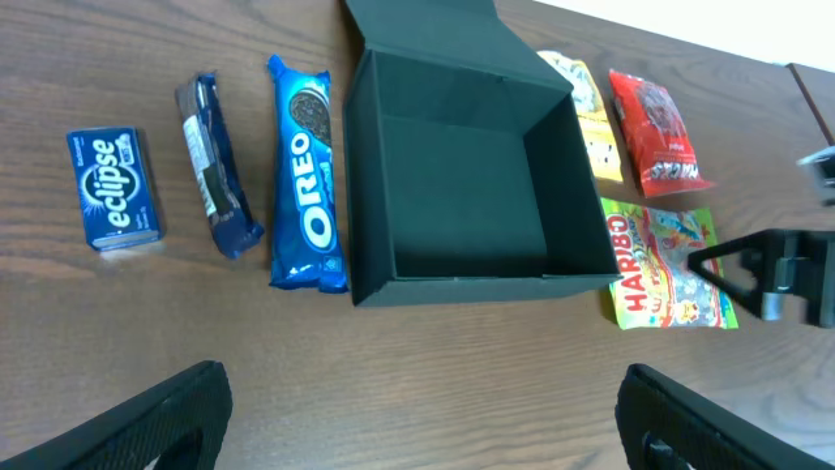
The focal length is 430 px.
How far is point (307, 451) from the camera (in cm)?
28.0
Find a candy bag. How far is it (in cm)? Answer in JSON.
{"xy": [666, 298], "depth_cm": 43.2}
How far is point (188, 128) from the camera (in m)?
0.298
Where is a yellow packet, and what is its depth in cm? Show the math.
Pixel: (602, 145)
Endpoints: (559, 53), (618, 181)
Size in pixels = sqrt((618 - 559)**2 + (181 - 53)**2) = 141 px
Actual size ~ 17.0 cm
Depth = focal length * actual size / size in pixels = 430 * 17.0 / 141 = 51.8 cm
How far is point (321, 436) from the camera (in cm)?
28.6
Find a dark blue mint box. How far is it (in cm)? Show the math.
Pixel: (108, 161)
Endpoints: (103, 127), (126, 245)
Size in pixels = sqrt((126 - 103)**2 + (245 - 127)**2) = 120 px
Actual size ~ 8.0 cm
Depth = focal length * actual size / size in pixels = 430 * 8.0 / 120 = 28.7 cm
